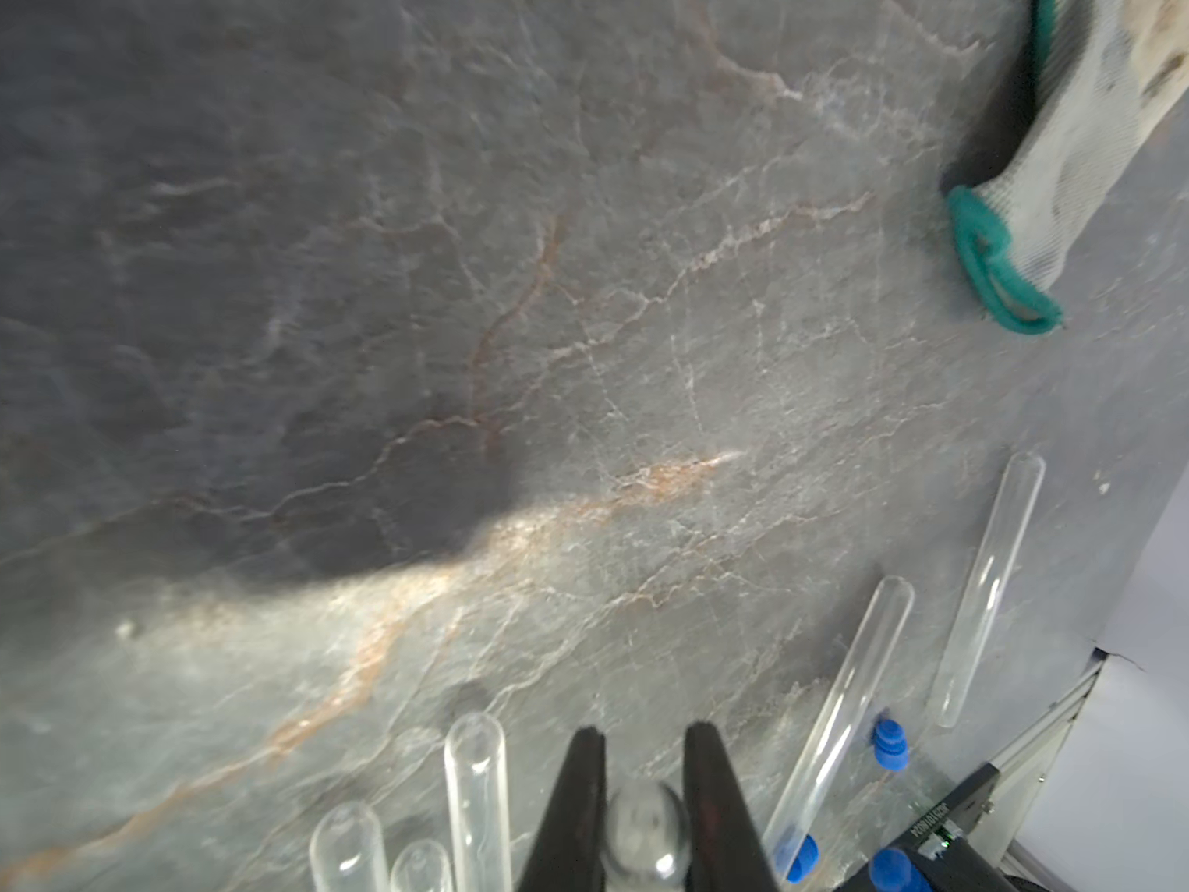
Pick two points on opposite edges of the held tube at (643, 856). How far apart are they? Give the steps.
Real span ≈ 1.1 cm
Edges: (603, 856), (689, 856)
Apparent span = 689 - 603 = 86 px
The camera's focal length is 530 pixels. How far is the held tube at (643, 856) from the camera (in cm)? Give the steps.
Depth = focal length × real span / apparent span = 530 × 1.1 / 86 = 6.8 cm
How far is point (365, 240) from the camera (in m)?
0.082
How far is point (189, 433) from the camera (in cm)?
7.9
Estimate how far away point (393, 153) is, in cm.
8.0
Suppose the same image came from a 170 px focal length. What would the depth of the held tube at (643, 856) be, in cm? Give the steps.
Depth = focal length × real span / apparent span = 170 × 1.1 / 86 = 2.2 cm
